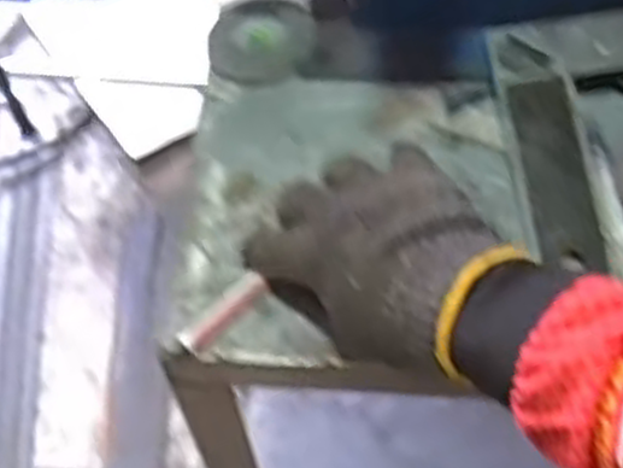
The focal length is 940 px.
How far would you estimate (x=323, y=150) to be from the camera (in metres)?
0.61

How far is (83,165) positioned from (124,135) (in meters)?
0.07

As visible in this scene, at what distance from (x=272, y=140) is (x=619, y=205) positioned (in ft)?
0.71

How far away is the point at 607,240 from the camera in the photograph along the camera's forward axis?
0.55 meters

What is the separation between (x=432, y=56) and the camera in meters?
0.67

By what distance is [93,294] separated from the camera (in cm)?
118.4

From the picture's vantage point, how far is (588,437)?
1.219 ft

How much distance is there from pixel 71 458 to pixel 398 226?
72.3cm

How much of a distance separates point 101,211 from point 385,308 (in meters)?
0.85

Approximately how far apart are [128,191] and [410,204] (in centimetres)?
83.1

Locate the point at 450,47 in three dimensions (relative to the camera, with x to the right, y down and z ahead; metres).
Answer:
(0.094, -0.129, 0.664)

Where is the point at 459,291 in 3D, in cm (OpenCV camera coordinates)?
(6.6, 2.6, 43.2)

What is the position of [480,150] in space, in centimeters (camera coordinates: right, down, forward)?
(10.6, -5.3, 61.3)

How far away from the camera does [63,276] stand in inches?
47.03

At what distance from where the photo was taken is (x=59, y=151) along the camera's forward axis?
51.22 inches

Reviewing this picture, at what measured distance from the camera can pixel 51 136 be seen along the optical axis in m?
1.33

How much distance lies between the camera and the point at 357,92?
0.63 meters
